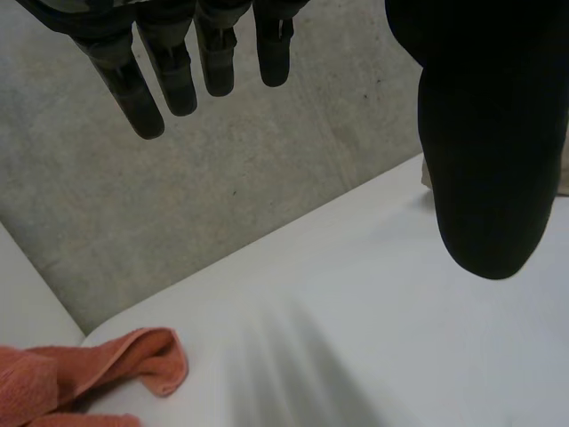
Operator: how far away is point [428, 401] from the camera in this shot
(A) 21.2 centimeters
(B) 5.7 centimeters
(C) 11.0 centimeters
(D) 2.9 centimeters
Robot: A
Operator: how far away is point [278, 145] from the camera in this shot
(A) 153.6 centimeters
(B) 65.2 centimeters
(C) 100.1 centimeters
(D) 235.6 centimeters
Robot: B
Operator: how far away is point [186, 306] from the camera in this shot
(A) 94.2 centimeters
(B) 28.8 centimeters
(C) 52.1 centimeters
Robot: C
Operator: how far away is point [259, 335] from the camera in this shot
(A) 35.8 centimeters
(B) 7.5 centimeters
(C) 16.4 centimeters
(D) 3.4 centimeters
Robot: A
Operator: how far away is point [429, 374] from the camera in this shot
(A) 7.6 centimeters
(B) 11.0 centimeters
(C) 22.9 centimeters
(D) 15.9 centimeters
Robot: C
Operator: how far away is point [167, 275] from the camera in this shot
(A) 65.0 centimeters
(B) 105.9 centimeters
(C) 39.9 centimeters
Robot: A
